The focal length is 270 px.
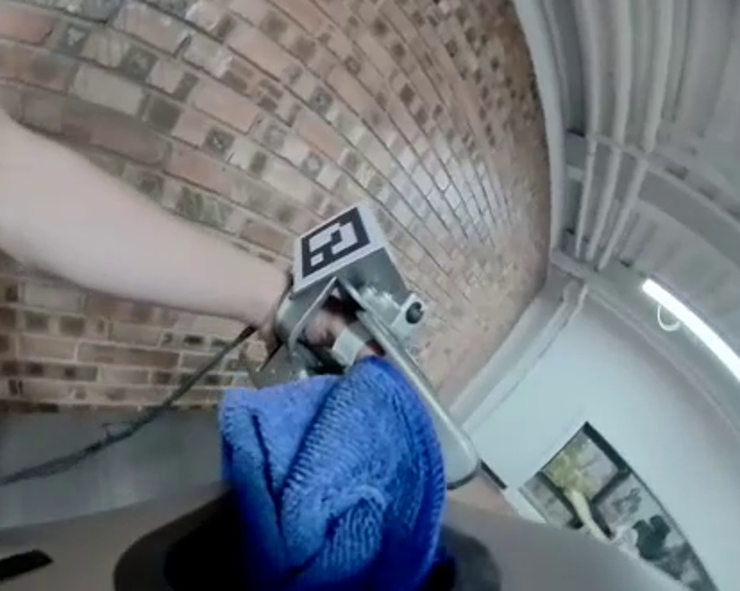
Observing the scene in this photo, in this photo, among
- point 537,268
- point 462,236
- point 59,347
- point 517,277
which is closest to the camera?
point 59,347

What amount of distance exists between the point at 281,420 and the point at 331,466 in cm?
2.2

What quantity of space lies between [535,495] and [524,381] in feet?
5.049

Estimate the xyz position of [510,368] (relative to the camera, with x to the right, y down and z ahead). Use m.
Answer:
(1.748, 0.829, 3.174)

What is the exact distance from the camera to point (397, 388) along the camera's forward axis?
0.079 m

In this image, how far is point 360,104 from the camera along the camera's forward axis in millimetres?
575

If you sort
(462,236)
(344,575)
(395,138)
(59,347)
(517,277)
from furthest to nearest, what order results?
1. (517,277)
2. (462,236)
3. (395,138)
4. (59,347)
5. (344,575)

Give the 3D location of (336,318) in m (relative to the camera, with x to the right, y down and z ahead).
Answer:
(-0.021, 0.015, 0.172)

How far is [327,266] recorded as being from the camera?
177 mm

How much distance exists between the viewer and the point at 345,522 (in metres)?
0.058

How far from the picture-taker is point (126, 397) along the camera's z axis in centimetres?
45.2

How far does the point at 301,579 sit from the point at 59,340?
624 millimetres

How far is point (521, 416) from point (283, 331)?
3.712 m

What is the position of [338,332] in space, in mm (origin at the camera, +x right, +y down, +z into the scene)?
(-19, 23, 168)

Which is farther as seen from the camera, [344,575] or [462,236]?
[462,236]

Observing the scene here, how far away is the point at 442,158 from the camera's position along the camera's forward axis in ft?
2.811

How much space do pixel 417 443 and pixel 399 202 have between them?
817mm

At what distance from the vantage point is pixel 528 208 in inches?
63.94

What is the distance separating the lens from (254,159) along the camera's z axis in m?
0.473

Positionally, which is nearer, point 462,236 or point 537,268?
point 462,236

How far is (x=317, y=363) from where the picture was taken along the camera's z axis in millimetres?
181

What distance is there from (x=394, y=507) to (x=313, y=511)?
0.023 meters

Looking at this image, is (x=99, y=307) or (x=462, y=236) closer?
(x=99, y=307)
